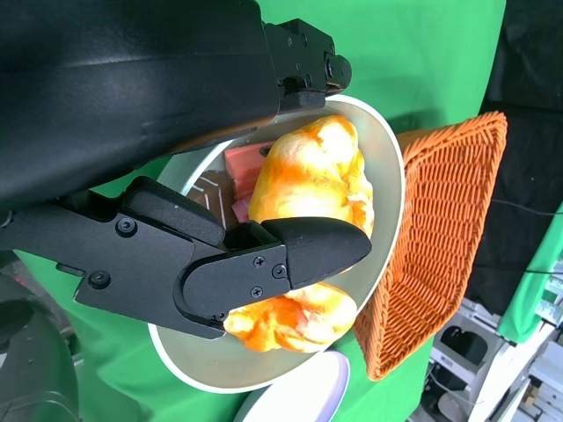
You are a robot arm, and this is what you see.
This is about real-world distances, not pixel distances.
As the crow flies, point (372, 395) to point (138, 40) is 706 mm.
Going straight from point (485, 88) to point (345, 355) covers 417 mm.
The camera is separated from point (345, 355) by 461 mm.
